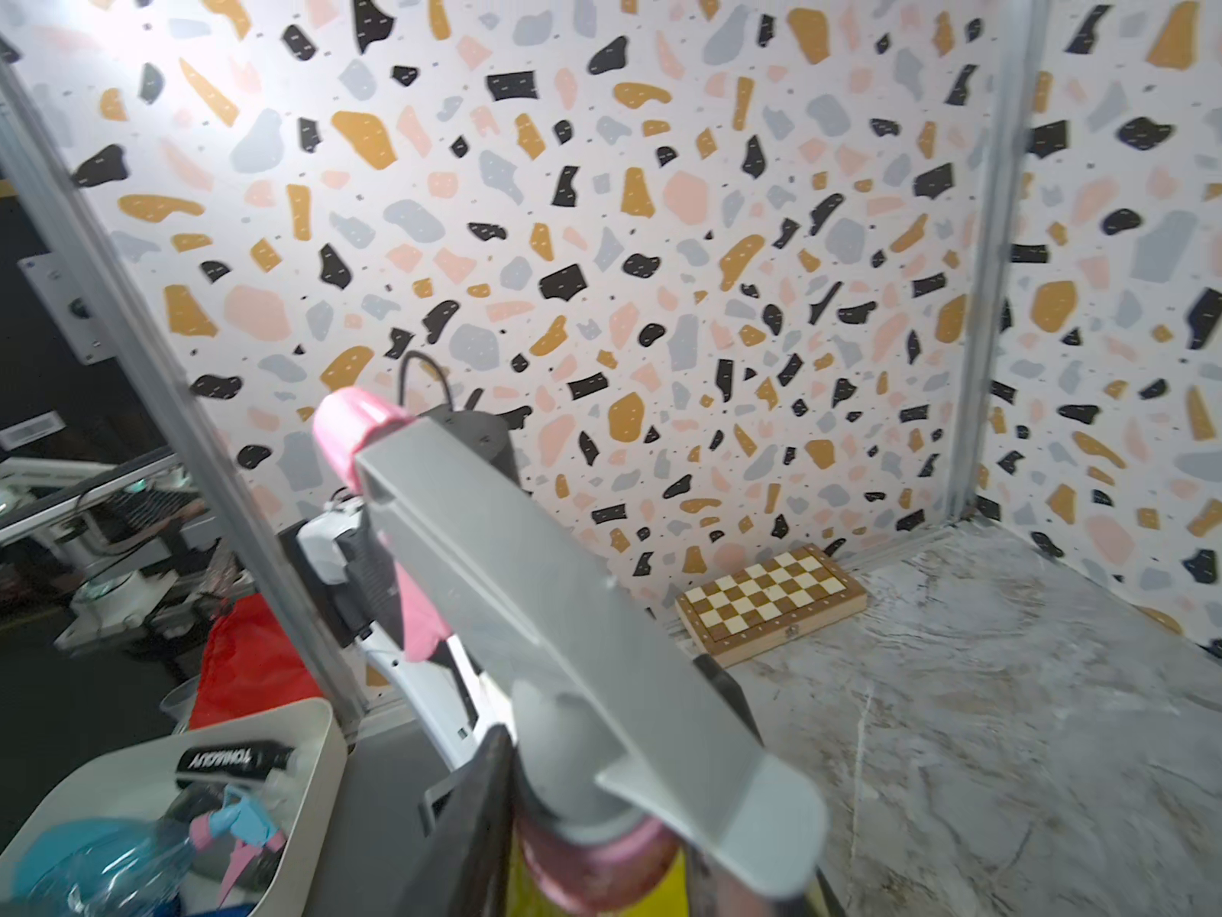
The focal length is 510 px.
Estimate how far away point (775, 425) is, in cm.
75.8
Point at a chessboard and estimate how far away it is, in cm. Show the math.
Position in the image: (793, 594)
Endpoints: (691, 634), (845, 573)
Size in the image = √((845 - 691)² + (634 - 573)²) = 166 px
Real size ≈ 24.3 cm
Depth = focal length × real size / size in the image = 510 × 24.3 / 166 = 74.7 cm
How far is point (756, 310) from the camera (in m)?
0.687
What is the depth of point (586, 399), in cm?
67.9
